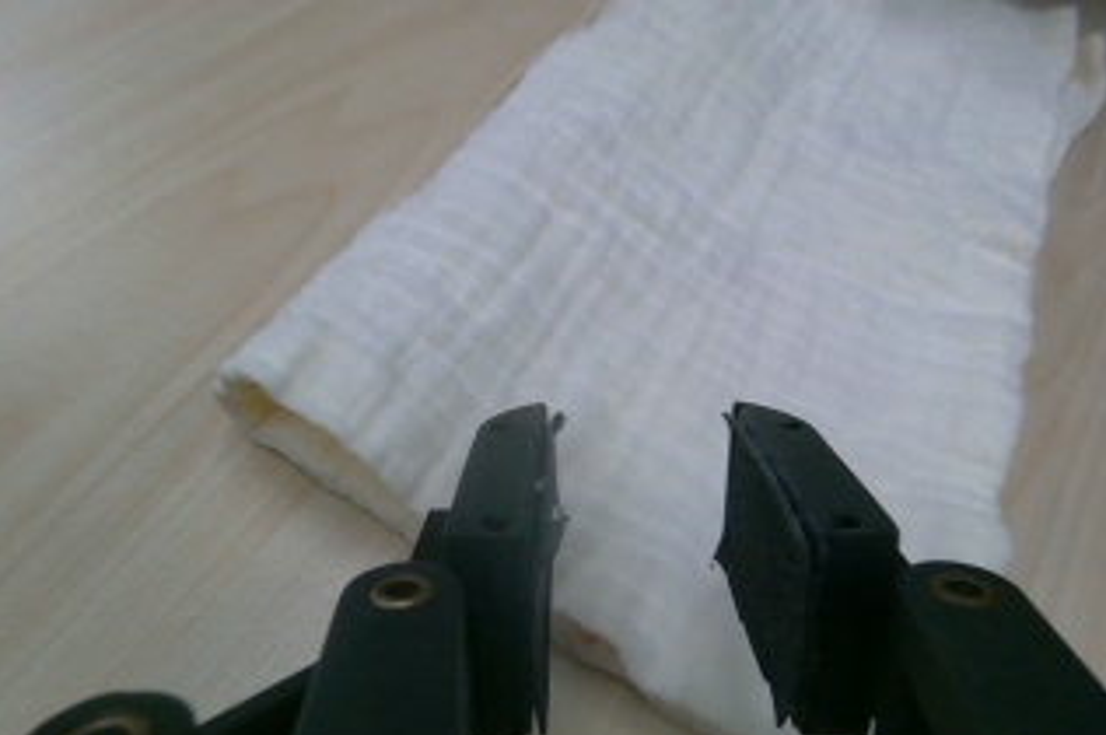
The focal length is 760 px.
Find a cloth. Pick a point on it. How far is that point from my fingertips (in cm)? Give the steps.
Where the fingertips would meet: at (632, 470), depth: about 11.4 cm
Cloth: at (729, 222), depth: about 19.7 cm
Forward = object depth - fingertip depth = 19.7 - 11.4 = 8.3 cm
Right of the fingertips: about 3.2 cm
Down from the fingertips: about -5.9 cm
Total distance = sqrt(forward^2 + right^2 + down^2) = sqrt(8.3^2 + 3.2^2 + (-5.9)^2) = 10.7 cm
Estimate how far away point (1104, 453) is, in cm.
17.7
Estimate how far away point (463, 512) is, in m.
0.080
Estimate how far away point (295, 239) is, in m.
0.172
